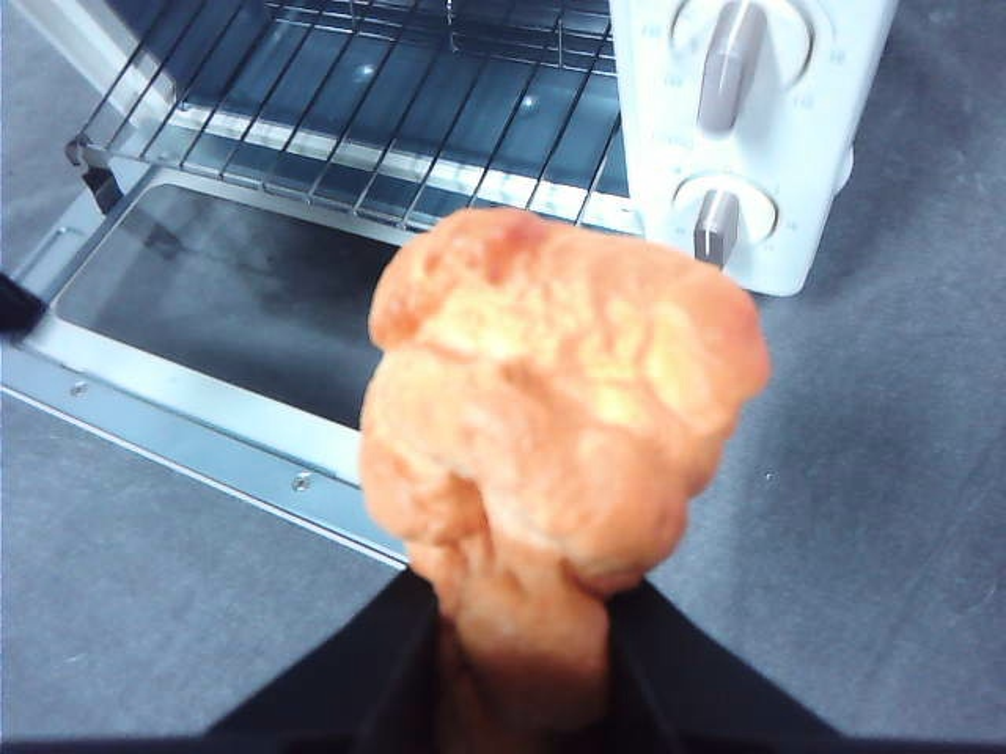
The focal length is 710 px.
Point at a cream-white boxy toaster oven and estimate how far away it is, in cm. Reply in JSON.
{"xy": [268, 145], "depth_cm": 39.0}
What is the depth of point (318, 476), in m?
0.332
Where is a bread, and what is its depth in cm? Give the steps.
Pixel: (568, 373)
Edges: (368, 392), (676, 542)
Size in pixels = sqrt((676 - 368)**2 + (542 - 392)**2) = 343 px
True size ~ 4.1 cm
Distance from the camera = focal length * true size / size in pixels = 710 * 4.1 / 343 = 8.5 cm
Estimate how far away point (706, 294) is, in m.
0.089
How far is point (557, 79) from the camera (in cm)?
37.0
